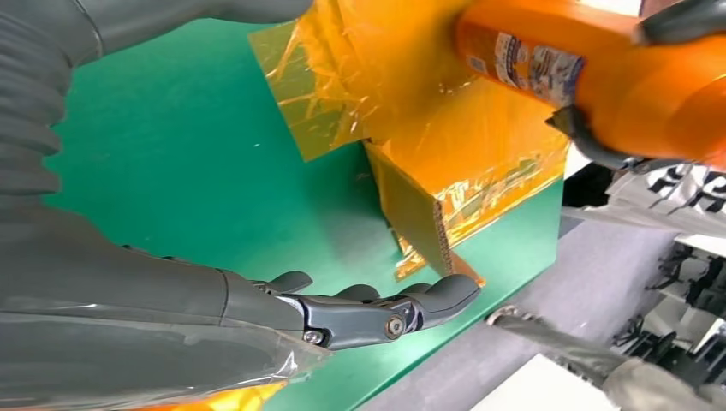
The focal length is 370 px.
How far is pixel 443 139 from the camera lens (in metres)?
0.320

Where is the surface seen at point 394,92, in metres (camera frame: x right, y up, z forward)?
(0.025, 0.090, 0.280)

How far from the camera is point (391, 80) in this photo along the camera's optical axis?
27.5 centimetres

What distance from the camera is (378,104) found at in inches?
10.99

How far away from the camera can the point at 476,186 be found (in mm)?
364

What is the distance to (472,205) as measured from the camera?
374mm

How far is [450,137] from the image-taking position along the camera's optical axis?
32.3 cm

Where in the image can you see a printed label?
[531, 64]

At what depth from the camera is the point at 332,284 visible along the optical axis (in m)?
0.333

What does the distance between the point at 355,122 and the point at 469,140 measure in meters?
0.118

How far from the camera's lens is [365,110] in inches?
10.90

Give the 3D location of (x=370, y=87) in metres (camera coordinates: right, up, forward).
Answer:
(0.006, 0.090, 0.270)

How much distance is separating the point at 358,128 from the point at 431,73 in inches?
2.87
